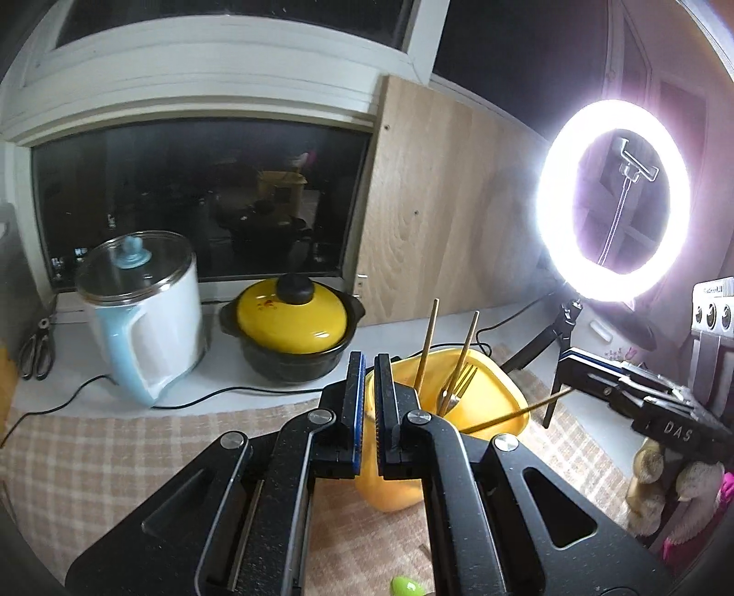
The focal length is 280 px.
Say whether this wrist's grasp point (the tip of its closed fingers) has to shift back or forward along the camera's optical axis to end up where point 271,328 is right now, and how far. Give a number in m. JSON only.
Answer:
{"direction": "forward", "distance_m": 0.181}

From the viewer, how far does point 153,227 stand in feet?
1.192

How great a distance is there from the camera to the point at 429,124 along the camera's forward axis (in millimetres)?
376

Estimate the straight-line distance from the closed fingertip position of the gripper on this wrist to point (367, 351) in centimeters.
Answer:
32.2

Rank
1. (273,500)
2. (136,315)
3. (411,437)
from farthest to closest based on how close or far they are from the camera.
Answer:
(136,315), (411,437), (273,500)

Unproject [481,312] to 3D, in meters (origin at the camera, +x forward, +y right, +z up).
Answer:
(0.631, 0.270, -0.054)

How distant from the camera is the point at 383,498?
0.205 meters

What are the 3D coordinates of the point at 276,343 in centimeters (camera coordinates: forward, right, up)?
(30.6, -10.4, -6.0)

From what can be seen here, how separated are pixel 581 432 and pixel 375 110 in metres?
0.633

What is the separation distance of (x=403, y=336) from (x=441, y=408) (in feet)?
0.789

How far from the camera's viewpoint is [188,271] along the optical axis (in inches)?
10.92

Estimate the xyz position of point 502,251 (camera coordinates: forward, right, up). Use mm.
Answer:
(586, 304, 87)

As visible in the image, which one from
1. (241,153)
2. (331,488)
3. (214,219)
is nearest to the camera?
(331,488)

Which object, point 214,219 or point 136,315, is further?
point 214,219

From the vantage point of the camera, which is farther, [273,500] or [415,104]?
[415,104]

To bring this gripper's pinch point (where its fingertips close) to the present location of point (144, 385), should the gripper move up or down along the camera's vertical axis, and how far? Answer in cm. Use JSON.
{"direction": "down", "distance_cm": 6.6}

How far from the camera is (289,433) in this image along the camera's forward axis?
0.226 feet

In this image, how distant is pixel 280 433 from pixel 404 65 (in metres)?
0.475

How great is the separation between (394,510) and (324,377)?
0.674ft

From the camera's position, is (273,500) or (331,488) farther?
(331,488)

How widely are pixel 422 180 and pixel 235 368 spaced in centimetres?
39.5

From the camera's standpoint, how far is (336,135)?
41.6 centimetres

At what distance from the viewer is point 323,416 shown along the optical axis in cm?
7.6

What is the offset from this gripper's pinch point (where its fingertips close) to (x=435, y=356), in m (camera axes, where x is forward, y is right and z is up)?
(0.125, 0.063, -0.027)

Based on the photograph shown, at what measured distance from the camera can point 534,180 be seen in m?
0.537

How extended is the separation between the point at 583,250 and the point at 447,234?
25.5 cm

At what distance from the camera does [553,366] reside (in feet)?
1.629
